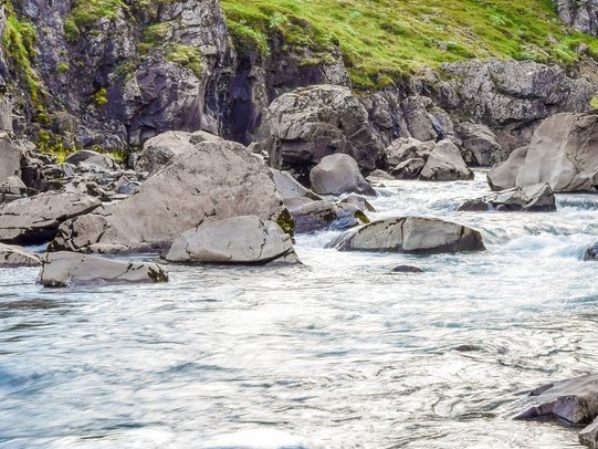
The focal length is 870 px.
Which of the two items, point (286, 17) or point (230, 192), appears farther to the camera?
point (286, 17)

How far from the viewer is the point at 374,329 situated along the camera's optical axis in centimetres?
1301

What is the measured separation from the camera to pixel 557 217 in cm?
2667

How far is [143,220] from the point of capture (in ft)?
70.8

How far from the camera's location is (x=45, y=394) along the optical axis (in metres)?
10.0

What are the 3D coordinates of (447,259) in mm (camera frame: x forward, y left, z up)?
(20875, -3574, -833)

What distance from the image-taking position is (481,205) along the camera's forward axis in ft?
96.8

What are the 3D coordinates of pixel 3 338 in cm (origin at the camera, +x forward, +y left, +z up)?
(1281, 418, -162)

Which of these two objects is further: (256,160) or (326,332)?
(256,160)

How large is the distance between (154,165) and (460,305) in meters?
23.7

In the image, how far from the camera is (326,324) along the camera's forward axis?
13.5m

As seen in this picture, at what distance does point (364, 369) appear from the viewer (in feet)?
34.7

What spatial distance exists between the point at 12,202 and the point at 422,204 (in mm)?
14512

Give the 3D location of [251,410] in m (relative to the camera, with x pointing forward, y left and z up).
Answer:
(8.90, 0.47, -1.87)

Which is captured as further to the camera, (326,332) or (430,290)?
(430,290)

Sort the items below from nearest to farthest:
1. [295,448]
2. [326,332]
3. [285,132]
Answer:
[295,448]
[326,332]
[285,132]

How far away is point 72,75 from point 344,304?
3726 centimetres

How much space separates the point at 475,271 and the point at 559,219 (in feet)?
27.7

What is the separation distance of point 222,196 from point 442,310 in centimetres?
911

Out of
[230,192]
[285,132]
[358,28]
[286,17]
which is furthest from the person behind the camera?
[358,28]

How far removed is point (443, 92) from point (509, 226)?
1569 inches

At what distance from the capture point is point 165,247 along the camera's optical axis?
840 inches

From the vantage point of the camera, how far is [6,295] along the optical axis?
16.4m
